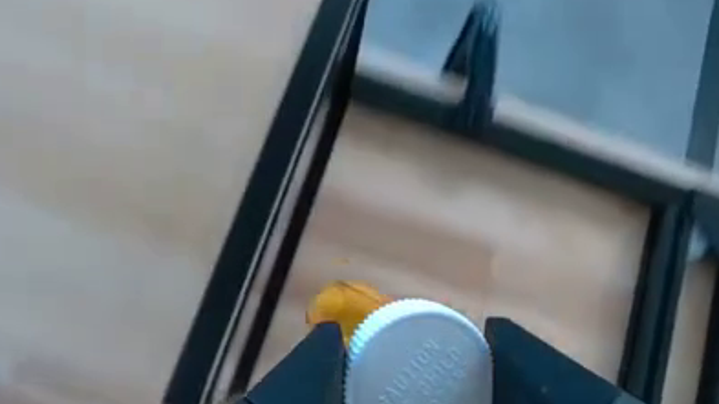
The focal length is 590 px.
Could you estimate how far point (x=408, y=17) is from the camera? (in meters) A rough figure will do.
1.39 meters

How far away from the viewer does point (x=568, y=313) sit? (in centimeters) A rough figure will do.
39 centimeters

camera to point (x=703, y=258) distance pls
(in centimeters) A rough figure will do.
41 centimeters

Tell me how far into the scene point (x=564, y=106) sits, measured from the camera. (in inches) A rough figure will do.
54 inches

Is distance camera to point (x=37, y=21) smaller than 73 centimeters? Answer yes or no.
Yes

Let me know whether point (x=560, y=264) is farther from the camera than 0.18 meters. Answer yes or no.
Yes

